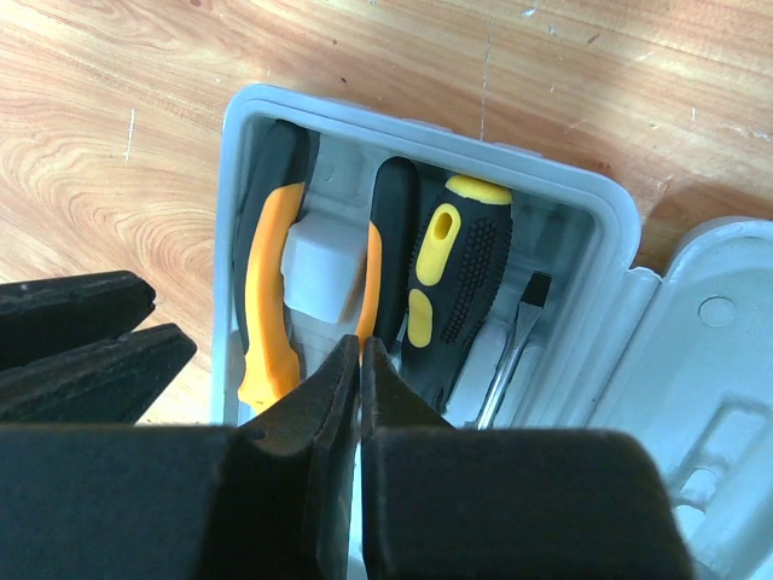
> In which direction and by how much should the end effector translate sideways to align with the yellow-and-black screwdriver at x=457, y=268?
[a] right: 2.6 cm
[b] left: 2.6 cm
[a]
